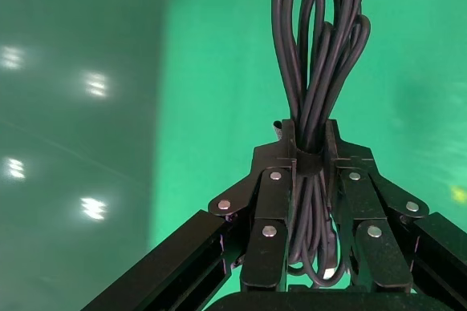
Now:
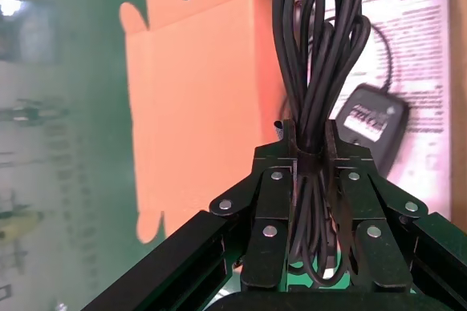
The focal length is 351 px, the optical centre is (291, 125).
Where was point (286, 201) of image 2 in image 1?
on the gripper
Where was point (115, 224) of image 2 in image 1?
out of view
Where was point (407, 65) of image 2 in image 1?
out of view
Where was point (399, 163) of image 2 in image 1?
out of view
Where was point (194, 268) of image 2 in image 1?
on the gripper
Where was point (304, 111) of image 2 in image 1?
on the gripper
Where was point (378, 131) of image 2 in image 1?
out of view
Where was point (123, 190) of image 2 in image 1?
out of view
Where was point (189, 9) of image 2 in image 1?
out of view
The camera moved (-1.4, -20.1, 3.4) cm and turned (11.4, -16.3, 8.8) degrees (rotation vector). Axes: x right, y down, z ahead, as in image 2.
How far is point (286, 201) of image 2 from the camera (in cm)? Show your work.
Match in image 1: it moves with the camera, so can't triangulate
Depth by eye ≈ 10.8 cm
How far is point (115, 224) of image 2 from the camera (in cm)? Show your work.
Match in image 1: out of view, so can't triangulate
Depth by eye ≈ 63.9 cm
